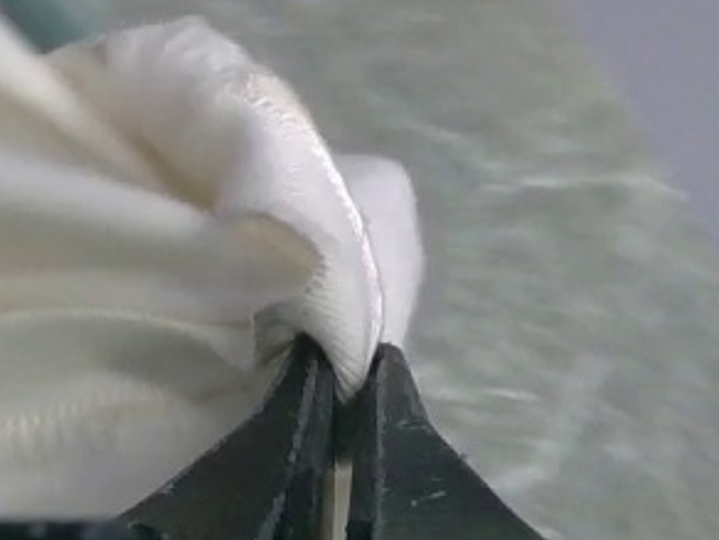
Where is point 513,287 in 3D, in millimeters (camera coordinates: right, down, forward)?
(100, 11, 622)

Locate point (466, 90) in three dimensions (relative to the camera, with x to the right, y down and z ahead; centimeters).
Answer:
(6.9, -11.6, 61.8)

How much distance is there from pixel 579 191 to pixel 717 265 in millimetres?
169

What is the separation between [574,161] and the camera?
0.67 metres

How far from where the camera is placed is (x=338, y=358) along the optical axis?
13.4 centimetres

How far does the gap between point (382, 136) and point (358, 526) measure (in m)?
0.50

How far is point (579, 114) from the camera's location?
2.234 feet

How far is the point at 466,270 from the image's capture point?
60.0cm

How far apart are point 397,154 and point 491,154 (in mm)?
79

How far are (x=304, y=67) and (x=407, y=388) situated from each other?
0.44 meters

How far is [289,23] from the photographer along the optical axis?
54.1 cm

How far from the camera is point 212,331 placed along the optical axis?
0.17 metres

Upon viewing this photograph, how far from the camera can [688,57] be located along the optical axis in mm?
665

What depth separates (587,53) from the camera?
0.69 m

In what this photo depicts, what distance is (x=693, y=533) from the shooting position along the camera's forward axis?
2.308ft

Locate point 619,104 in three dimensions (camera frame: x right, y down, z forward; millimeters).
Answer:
(194, -123, 710)

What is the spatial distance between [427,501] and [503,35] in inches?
23.37
